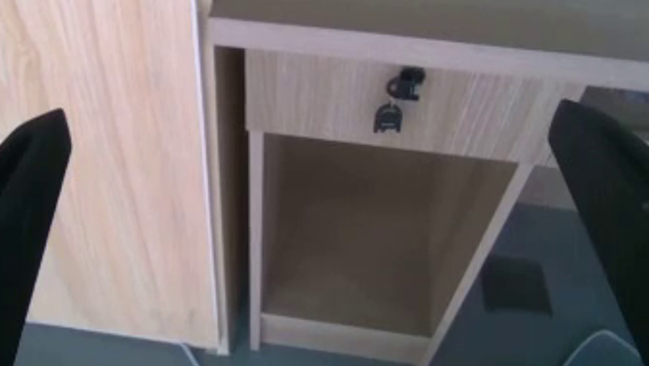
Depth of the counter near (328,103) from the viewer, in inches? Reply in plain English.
Seen from the camera, the counter near (328,103) lies at a depth of 23.1 inches.

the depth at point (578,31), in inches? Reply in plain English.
Point (578,31) sits 21.2 inches from the camera.

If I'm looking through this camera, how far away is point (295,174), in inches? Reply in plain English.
Relative to the camera, point (295,174) sits at a depth of 44.5 inches.

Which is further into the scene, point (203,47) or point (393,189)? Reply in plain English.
Between point (203,47) and point (393,189), the more distant from the lens is point (393,189).

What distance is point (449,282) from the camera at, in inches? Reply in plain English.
Relative to the camera, point (449,282) sits at a depth of 35.4 inches.

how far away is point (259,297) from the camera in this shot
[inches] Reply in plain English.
From the lens, point (259,297) is about 35.9 inches away.

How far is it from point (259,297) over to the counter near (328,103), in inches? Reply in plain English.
Straight-line distance, point (259,297) to the counter near (328,103): 16.4 inches.

